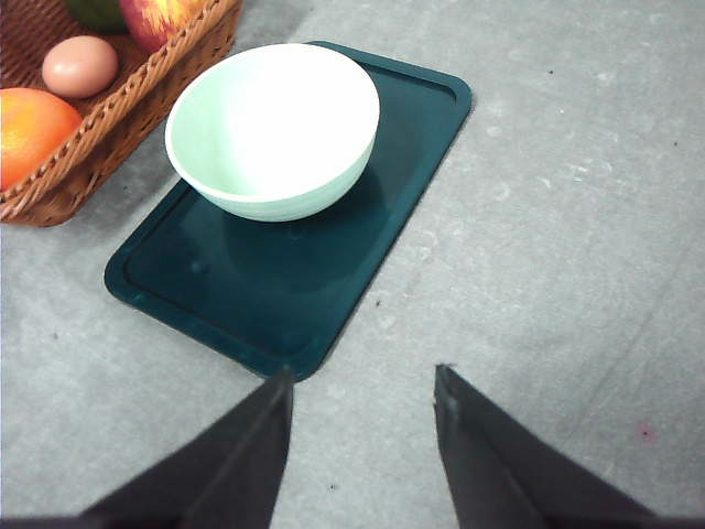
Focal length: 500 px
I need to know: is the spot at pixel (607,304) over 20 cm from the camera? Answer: Yes
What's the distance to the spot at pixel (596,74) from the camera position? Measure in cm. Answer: Around 39 cm
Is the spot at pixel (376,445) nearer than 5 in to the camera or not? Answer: No
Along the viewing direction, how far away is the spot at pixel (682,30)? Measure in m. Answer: Around 0.41 m
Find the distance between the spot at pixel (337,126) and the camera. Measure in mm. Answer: Around 347 mm
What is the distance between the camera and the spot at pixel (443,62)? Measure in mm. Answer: Around 414 mm
